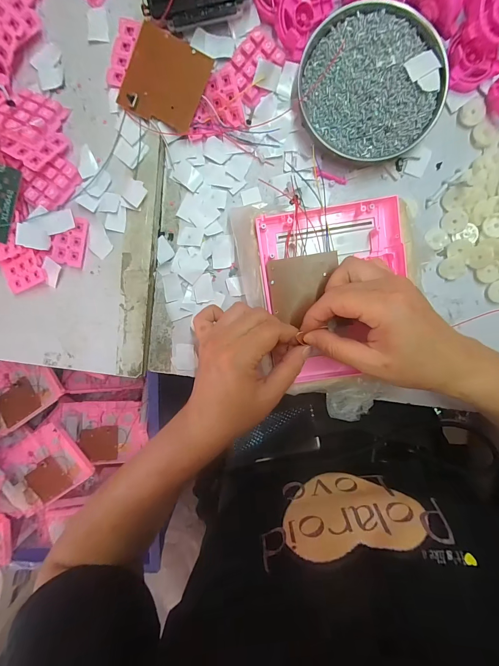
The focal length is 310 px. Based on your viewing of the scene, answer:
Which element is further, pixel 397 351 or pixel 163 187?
pixel 163 187

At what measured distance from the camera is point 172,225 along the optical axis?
333 mm

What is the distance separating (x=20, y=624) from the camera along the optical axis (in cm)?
25.0

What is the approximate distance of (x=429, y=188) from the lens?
1.046 feet

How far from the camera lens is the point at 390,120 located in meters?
0.299

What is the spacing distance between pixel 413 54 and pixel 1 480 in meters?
0.861

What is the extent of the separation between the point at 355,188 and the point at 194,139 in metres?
0.174

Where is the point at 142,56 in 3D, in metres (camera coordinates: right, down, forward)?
(-0.100, -0.258, 0.287)

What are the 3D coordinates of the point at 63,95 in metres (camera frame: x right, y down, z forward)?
(-0.188, -0.240, 0.310)

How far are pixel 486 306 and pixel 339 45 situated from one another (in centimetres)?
30.1

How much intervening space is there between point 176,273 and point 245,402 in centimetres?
16.9

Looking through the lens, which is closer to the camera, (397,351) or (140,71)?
(397,351)

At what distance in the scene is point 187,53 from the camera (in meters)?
0.286

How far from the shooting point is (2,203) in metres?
0.302

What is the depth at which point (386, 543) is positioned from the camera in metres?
0.207

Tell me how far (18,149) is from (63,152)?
0.037 m

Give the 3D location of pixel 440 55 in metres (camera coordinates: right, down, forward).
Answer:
(0.176, -0.255, 0.283)

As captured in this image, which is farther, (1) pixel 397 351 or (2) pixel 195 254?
(2) pixel 195 254

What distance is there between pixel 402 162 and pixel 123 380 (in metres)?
0.647

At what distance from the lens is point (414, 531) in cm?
21.1

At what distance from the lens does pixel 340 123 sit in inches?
12.16
